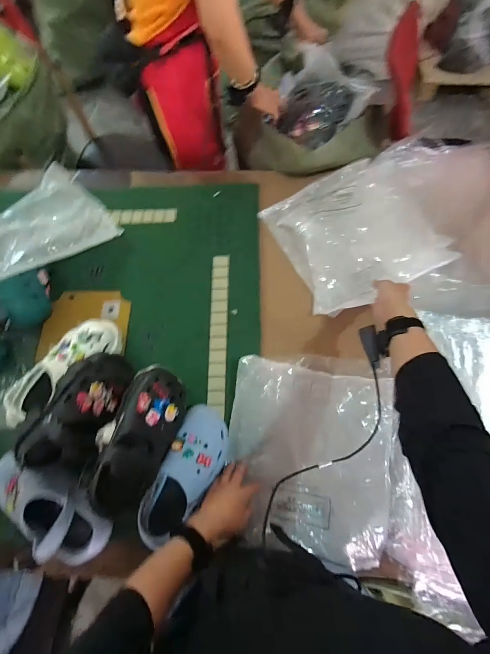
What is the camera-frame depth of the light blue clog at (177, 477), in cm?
56.8
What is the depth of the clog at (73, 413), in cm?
58.1
